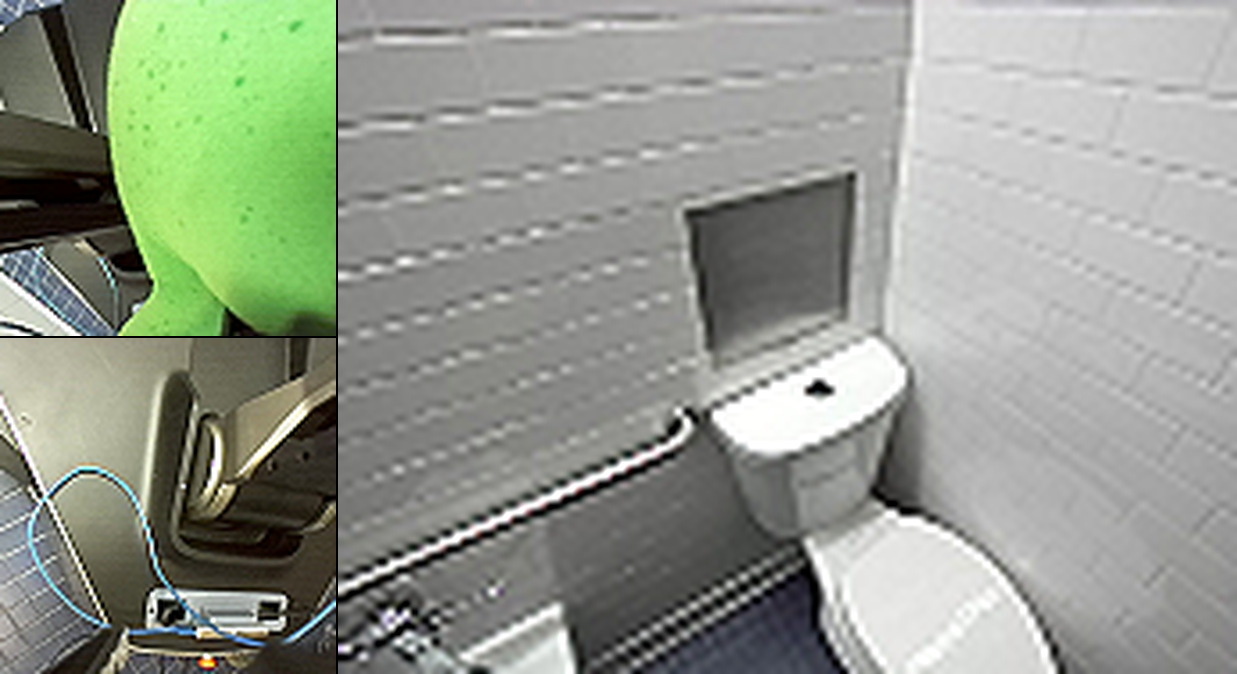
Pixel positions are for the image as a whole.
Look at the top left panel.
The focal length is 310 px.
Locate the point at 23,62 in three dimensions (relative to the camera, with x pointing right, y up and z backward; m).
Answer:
(-0.216, 0.159, -0.499)

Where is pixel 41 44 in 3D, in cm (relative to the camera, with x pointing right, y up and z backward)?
(-18.3, 18.0, -48.1)

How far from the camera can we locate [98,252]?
39.2 centimetres

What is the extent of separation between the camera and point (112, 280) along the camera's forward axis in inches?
19.20

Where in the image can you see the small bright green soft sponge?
(291, 155)

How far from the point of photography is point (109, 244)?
38.6 cm

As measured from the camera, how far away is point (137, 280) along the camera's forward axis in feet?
1.55

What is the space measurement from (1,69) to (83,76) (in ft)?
0.43

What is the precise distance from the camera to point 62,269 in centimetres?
52.6

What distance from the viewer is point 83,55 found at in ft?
1.63

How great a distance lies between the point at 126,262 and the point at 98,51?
12.43 inches

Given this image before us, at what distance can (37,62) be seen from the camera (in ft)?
1.60

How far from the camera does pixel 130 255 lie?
47.8 centimetres

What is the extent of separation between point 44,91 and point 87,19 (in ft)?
0.41
